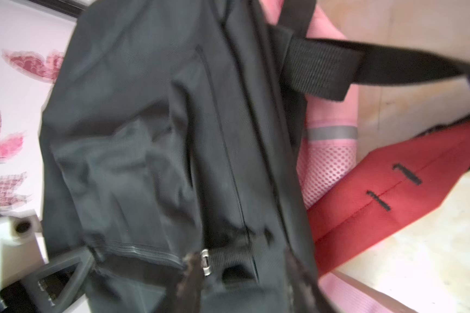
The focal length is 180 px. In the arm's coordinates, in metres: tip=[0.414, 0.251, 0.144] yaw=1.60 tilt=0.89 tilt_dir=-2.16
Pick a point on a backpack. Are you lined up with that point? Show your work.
Backpack: at (174, 114)
Where the gripper would land if it went straight down: (288, 242)
Gap right in the image ≈ -0.068 m
Gap up in the image ≈ 0.080 m
Image right, in the arm's axes = (cos(yaw), sin(yaw)) = (cos(1.60), sin(1.60)) = (-0.029, 1.000)
Image up, in the arm's axes = (-sin(yaw), cos(yaw)) = (-1.000, -0.029)
Move = gap right * image right + gap up * image up = -0.068 * (-0.029, 1.000) + 0.080 * (-1.000, -0.029) = (-0.078, -0.070) m
Goal = tip + move = (0.414, 0.251) + (-0.078, -0.070) = (0.336, 0.181) m
Distance to move = sqrt((-0.078)^2 + (-0.070)^2) = 0.105 m
Lined up (within 0.02 m)? 0.105 >= 0.02, so no
